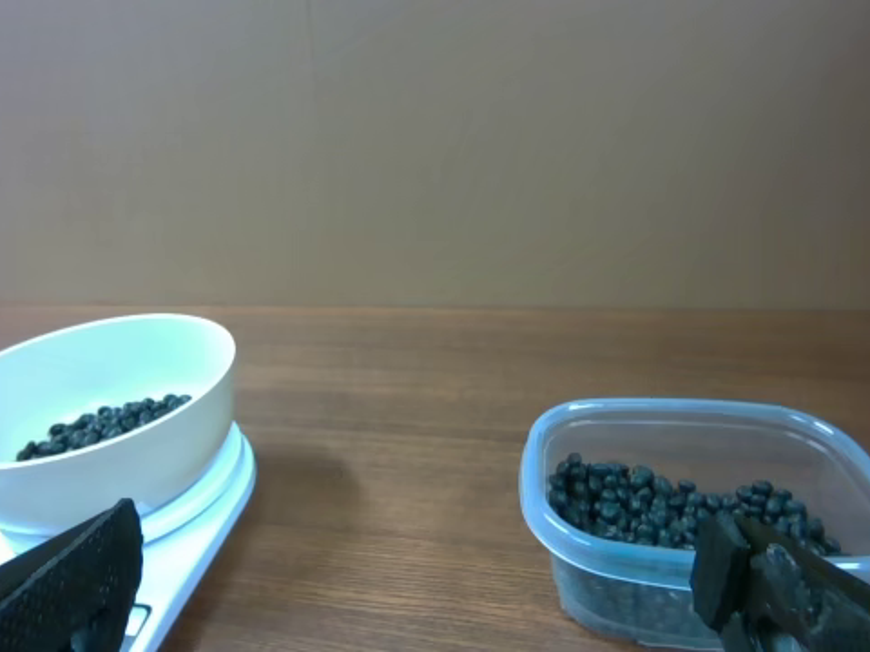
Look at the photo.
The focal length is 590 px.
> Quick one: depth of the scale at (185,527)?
approx. 0.330 meters
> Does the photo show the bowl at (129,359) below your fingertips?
no
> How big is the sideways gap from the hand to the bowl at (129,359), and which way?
left by 0.211 meters
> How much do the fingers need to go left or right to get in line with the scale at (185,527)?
left by 0.137 meters
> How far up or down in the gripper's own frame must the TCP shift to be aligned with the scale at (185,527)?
down by 0.170 meters
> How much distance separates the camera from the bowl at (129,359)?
approx. 0.411 meters
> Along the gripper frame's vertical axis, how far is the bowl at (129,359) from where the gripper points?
down by 0.122 meters
